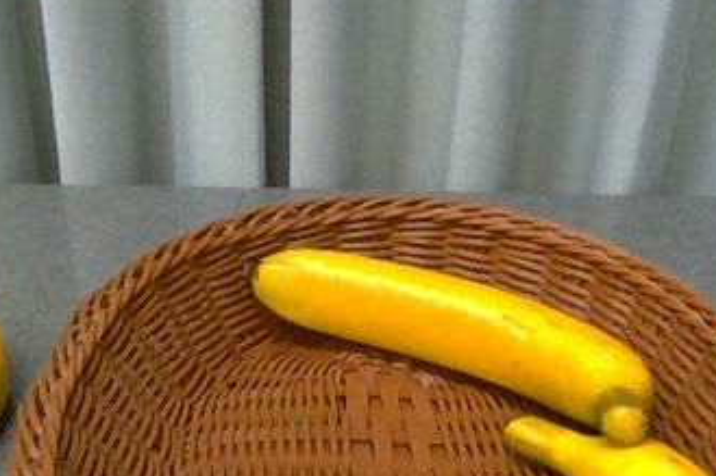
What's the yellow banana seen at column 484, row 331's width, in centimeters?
approx. 3.9 cm

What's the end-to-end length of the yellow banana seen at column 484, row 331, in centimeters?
approx. 17.7 cm

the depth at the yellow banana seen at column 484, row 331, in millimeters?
approx. 362 mm

